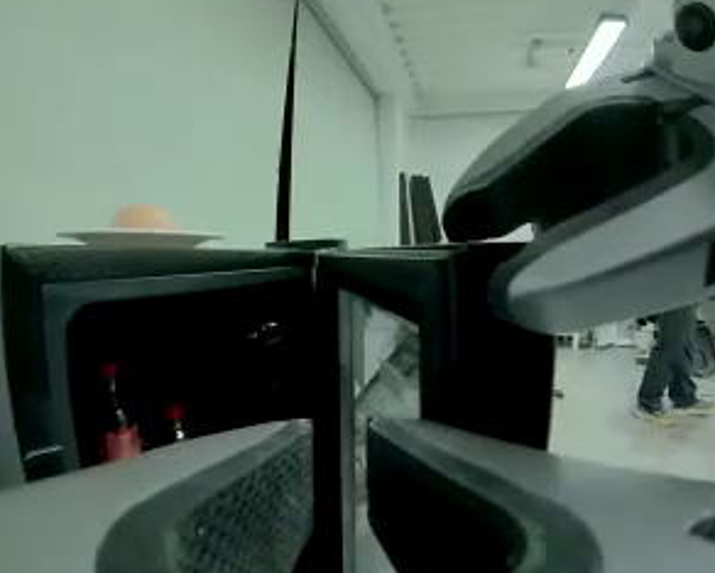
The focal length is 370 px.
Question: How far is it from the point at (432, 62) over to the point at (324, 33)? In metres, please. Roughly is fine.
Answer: approximately 1.6 m

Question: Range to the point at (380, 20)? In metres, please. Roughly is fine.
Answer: approximately 2.5 m

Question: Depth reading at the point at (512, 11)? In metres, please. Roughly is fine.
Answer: approximately 2.3 m

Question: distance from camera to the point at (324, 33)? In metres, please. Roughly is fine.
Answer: approximately 2.1 m

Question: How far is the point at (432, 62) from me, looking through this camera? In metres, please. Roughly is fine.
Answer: approximately 3.3 m

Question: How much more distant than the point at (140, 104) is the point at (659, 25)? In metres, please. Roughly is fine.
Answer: approximately 1.2 m

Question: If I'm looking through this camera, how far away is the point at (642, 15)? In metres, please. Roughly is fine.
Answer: approximately 2.0 m

